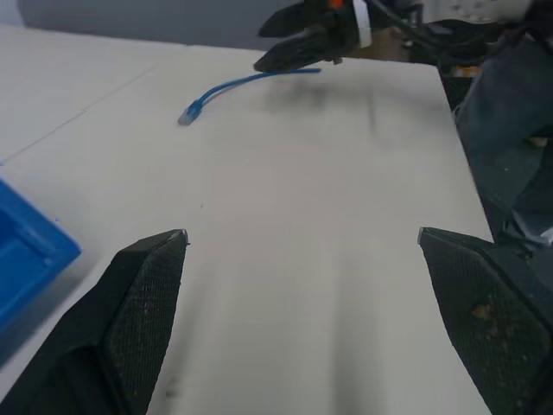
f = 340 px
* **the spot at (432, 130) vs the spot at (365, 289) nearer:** The spot at (365, 289)
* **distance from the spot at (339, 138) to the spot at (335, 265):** 0.152 meters
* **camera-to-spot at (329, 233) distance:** 0.222 meters
